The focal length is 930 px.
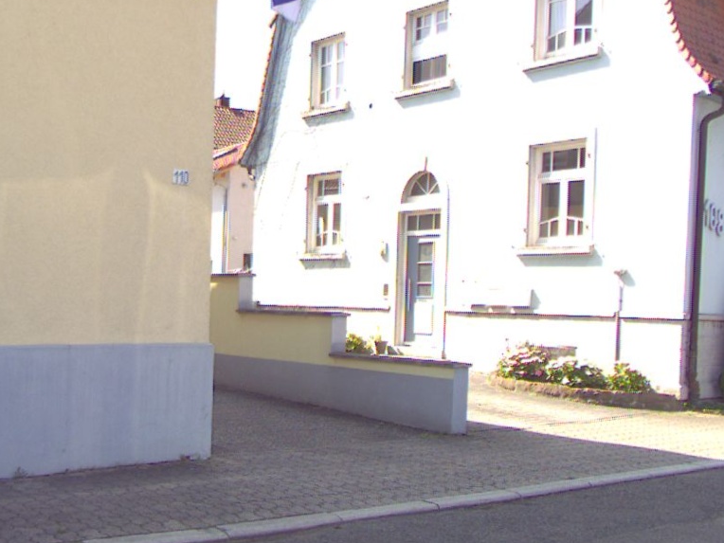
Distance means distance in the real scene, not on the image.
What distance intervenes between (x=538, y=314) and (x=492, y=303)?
0.89m

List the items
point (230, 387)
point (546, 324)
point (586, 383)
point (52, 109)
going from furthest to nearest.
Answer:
point (546, 324), point (586, 383), point (230, 387), point (52, 109)

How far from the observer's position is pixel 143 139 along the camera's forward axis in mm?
7765

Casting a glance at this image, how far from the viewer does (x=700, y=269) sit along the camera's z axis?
15717 millimetres

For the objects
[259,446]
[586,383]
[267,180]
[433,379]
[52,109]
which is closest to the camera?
[52,109]

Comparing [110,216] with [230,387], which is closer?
[110,216]

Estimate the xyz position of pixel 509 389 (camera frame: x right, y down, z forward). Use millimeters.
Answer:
(2161, 1740, 15025)

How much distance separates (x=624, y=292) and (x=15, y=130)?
1107 centimetres

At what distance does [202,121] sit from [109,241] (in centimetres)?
143

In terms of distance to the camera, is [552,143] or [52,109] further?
[552,143]

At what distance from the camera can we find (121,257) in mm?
7611

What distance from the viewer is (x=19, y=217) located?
6.89 m

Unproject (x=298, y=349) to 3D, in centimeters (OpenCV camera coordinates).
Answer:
(-87, 100, 1255)

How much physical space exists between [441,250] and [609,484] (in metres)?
9.65

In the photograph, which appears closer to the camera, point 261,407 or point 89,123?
point 89,123

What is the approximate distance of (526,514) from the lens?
7149 millimetres

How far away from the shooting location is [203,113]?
8280 millimetres

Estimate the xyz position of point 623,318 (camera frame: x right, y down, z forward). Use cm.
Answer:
(390, 73, 1565)

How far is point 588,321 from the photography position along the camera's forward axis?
16.0 metres

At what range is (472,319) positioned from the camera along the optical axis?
17.6m

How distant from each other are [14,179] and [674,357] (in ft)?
36.7

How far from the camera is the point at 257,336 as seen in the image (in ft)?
43.3

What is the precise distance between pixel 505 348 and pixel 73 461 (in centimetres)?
984
